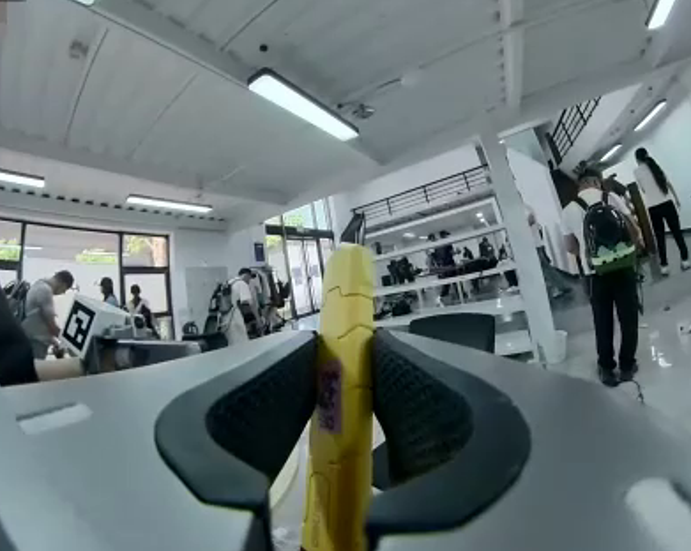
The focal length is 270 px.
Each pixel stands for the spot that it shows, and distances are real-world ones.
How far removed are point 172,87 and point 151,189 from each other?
2.364m

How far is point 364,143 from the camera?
310.4 cm

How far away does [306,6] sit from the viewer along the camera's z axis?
110.0cm

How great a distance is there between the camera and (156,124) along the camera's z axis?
6.305 feet

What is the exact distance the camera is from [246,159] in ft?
9.788

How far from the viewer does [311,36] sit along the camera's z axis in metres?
1.355

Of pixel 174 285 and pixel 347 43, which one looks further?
pixel 174 285

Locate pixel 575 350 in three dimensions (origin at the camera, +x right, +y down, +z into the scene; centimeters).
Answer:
(231.6, 90.7, 231.3)

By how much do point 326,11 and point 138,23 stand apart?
1.161 meters

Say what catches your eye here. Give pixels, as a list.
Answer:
- slim yellow bar (345,339)

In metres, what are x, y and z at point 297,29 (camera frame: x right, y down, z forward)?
(-0.331, -1.613, 1.268)

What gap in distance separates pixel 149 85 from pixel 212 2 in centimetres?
93.0

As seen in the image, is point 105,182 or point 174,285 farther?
point 174,285

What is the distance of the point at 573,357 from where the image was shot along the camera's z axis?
2.198 metres

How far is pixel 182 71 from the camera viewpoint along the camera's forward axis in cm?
140.5

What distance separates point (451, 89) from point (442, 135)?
0.869 metres

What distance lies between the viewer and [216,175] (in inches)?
127.81

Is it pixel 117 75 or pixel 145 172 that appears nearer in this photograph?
pixel 117 75
